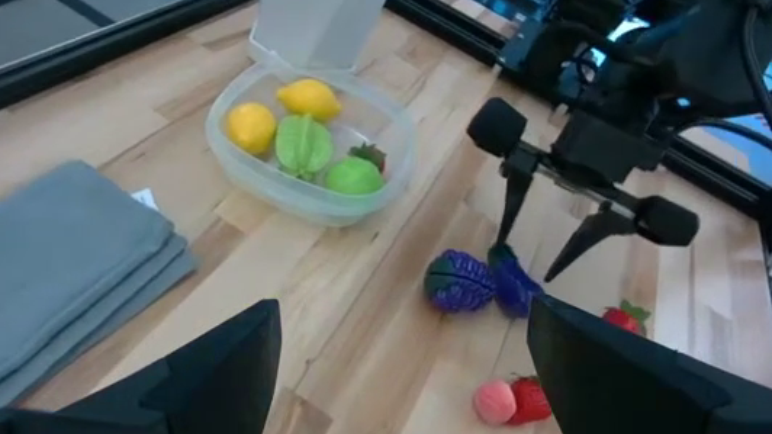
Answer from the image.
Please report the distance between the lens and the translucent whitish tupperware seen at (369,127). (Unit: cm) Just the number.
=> 51
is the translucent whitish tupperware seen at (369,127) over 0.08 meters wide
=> Yes.
